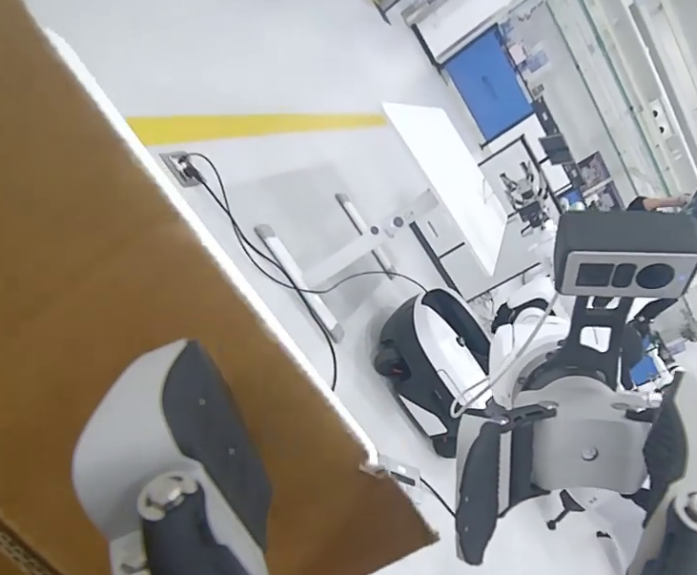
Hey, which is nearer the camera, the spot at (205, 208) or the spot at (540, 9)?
the spot at (205, 208)
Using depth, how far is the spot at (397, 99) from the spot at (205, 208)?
10.8 feet
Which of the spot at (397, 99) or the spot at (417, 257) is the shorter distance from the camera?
the spot at (417, 257)
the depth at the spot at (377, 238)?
5.1 feet
